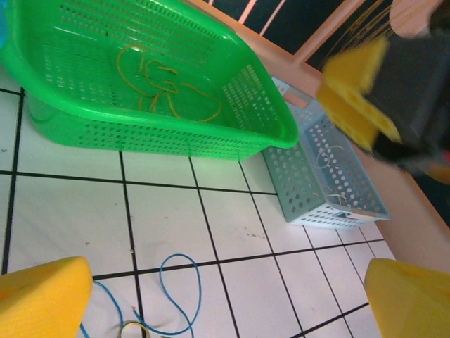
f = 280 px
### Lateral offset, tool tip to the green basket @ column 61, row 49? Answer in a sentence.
The lateral offset of the green basket @ column 61, row 49 from the gripper fingertips is 21.3 centimeters to the left.

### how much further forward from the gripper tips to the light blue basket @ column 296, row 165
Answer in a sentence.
The forward distance from the fingertips along the gripper's pointing direction to the light blue basket @ column 296, row 165 is 33.4 centimeters.

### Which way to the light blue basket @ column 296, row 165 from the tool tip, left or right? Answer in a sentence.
To reach the light blue basket @ column 296, row 165, the hand has to go right.

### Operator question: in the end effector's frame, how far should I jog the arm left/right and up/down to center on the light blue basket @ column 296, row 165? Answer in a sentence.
The in-plane displacement from the gripper axis to the light blue basket @ column 296, row 165 amounts to 11.3 centimeters to the right and 11.9 centimeters down.

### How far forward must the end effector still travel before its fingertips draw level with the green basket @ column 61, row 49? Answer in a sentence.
The remaining forward travel before the fingers are even with the green basket @ column 61, row 49 is 31.8 centimeters.

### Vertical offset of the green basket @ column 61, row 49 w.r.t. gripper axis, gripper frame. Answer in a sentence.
In the end effector's frame, the green basket @ column 61, row 49's up/down displacement from the approach line is 5.4 centimeters up.

